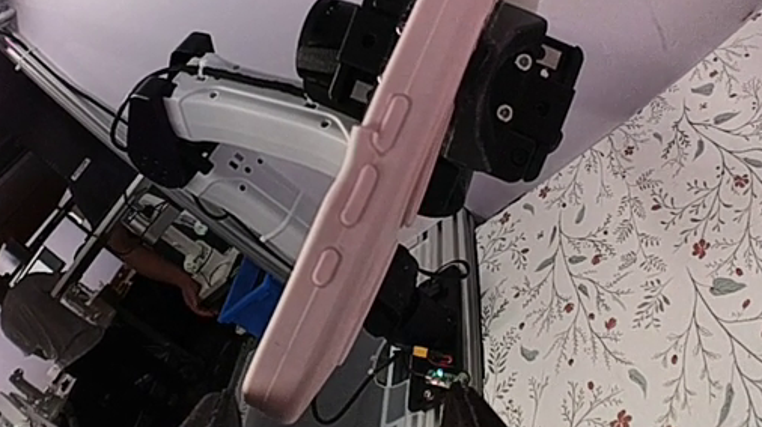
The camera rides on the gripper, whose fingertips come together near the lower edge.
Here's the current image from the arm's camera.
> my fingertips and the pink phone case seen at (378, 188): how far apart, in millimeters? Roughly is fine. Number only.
47
